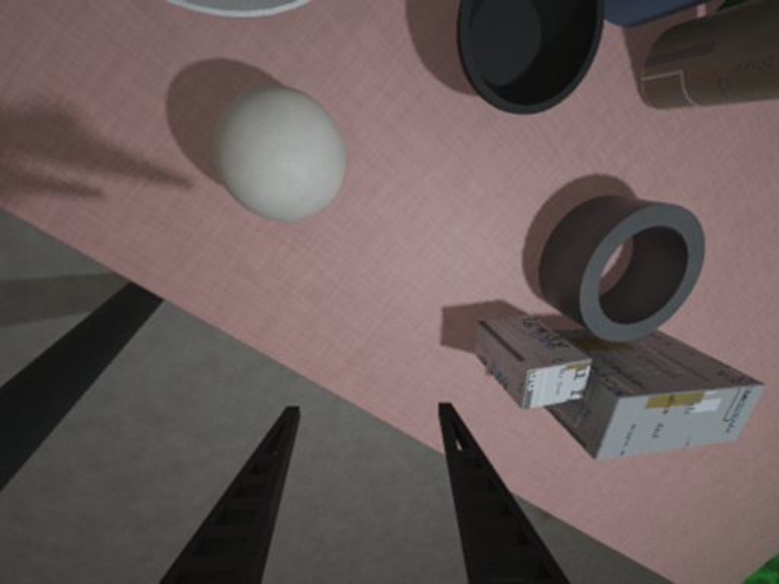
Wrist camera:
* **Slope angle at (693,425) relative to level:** 0°
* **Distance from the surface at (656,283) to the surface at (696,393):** 8.7 cm
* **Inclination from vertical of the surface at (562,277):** 0°
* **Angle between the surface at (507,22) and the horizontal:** 0°
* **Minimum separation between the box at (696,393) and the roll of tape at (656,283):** 1.4 cm
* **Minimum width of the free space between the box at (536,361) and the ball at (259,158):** 15.8 cm
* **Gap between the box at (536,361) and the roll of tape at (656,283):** 1.9 cm
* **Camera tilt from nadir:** 26°
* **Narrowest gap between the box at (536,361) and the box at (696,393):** 0.4 cm
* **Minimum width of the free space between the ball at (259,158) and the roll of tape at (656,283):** 17.3 cm
